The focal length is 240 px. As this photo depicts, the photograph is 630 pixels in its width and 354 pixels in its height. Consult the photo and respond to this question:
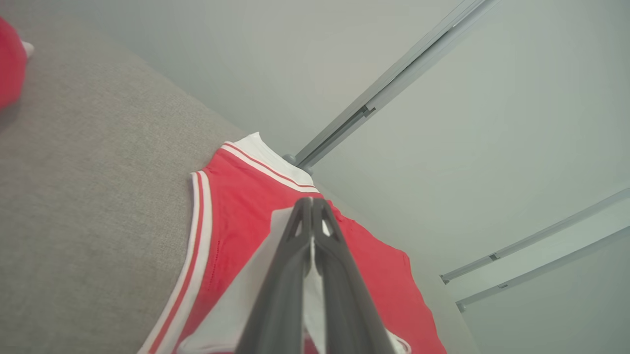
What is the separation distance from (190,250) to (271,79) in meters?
0.50

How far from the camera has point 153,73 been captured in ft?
0.93

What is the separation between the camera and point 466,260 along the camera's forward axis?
113.9cm

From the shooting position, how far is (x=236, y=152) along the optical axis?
275mm

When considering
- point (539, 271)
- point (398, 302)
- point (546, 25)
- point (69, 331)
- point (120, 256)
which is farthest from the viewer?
point (539, 271)

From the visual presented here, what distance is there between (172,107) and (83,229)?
0.573ft

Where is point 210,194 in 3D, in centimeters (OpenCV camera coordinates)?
(-9.3, 0.5, 21.3)

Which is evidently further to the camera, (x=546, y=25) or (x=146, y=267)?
(x=546, y=25)

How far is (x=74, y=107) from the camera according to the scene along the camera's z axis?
0.572ft

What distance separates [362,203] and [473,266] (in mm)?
730

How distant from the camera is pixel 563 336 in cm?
83.0

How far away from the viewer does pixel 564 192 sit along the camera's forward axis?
0.89 m

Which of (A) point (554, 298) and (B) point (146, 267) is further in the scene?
(A) point (554, 298)

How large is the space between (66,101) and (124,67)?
0.10 meters

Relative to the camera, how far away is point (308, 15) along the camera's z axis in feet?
1.63

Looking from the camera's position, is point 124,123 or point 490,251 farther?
point 490,251

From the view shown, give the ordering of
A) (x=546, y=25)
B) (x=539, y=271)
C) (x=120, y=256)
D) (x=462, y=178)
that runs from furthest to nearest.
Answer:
(x=539, y=271), (x=462, y=178), (x=546, y=25), (x=120, y=256)

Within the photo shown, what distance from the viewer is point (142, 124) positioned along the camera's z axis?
21.5 cm

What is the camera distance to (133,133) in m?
0.20

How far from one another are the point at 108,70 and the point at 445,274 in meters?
1.41

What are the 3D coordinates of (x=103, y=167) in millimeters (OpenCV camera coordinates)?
(-149, -15, 164)

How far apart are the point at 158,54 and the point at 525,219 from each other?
53.84 inches

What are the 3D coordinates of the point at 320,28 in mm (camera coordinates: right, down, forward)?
(10, -347, 512)
